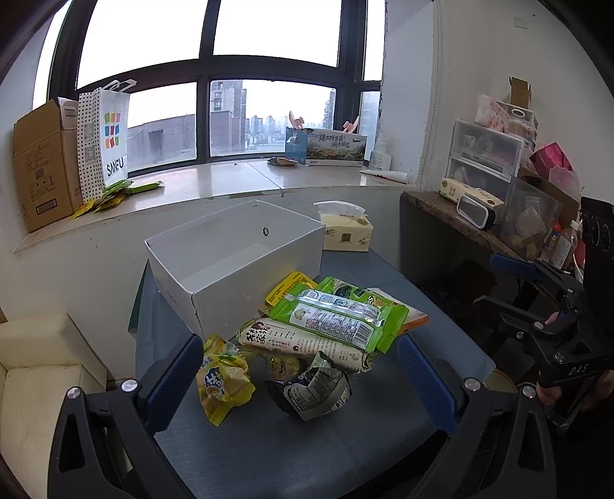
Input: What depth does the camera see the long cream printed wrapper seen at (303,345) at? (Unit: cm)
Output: 27.3 cm
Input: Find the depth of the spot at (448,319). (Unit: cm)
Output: 41.4 cm
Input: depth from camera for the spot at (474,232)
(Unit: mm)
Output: 548 mm
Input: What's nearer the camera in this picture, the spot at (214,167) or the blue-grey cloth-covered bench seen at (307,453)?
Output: the blue-grey cloth-covered bench seen at (307,453)
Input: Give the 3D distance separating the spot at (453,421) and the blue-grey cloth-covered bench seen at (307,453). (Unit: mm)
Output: 240 mm
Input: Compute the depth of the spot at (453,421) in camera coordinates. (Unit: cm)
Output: 5.4 cm
